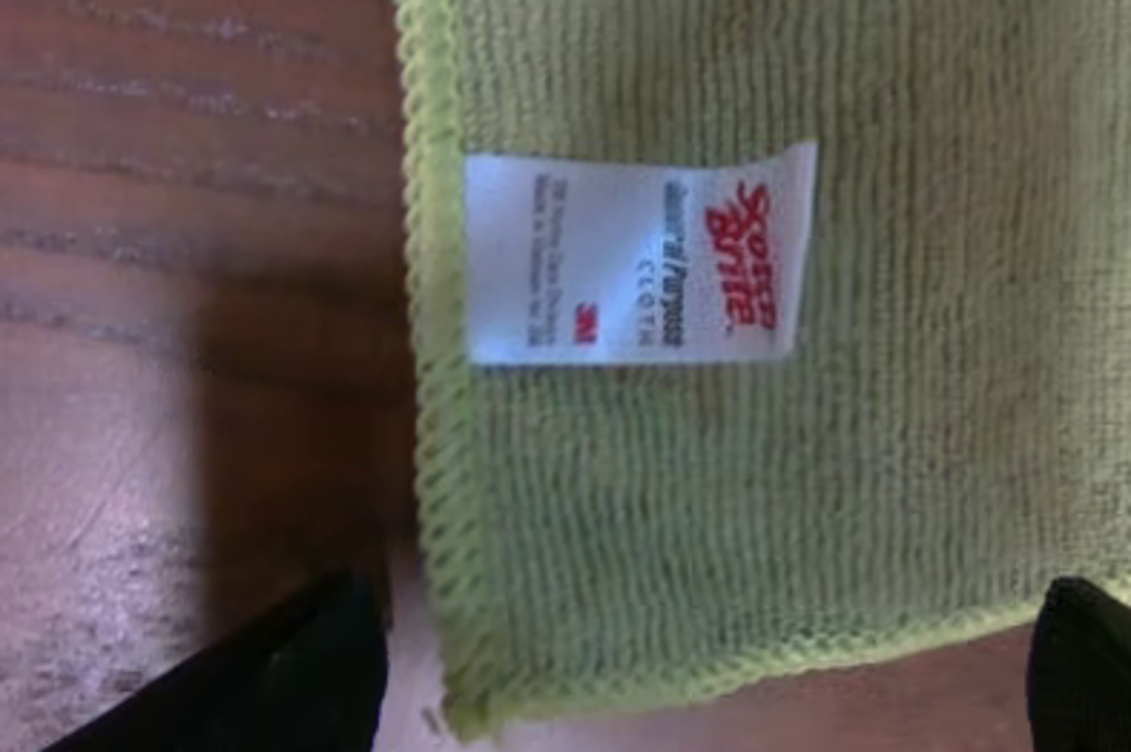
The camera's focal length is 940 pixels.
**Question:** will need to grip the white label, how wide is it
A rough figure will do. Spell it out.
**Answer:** Two centimetres.

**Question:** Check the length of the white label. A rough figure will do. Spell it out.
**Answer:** Four centimetres.

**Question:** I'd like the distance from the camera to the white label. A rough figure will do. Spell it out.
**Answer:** Ten centimetres.

